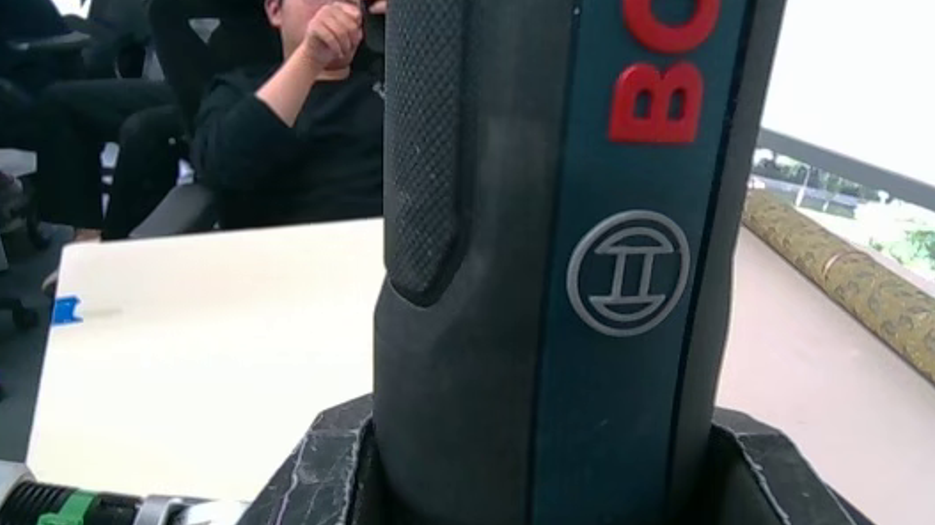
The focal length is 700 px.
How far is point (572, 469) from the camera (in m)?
0.067
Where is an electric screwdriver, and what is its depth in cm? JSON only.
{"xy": [577, 87], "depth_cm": 5.6}
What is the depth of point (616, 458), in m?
0.068
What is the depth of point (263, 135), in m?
1.007
